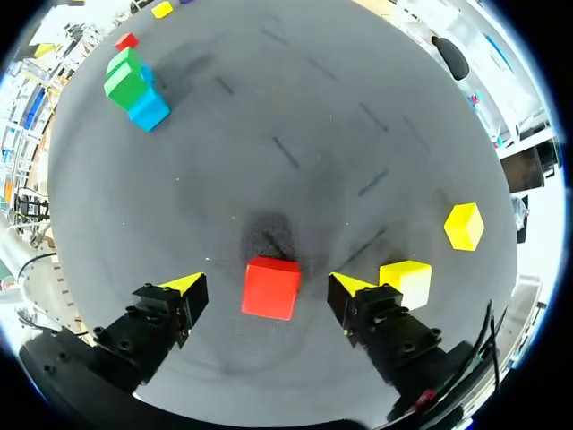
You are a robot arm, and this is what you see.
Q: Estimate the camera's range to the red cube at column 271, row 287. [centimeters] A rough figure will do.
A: Its depth is about 10 cm.
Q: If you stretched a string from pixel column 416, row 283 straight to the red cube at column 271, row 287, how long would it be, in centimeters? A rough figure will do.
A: Close to 10 cm.
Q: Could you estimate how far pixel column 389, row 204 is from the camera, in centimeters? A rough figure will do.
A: About 13 cm from the camera.
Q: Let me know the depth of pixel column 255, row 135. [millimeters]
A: The camera is 136 mm from pixel column 255, row 135.
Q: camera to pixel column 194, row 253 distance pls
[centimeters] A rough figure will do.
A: I'd say 13 cm.
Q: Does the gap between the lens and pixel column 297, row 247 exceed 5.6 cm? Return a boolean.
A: True
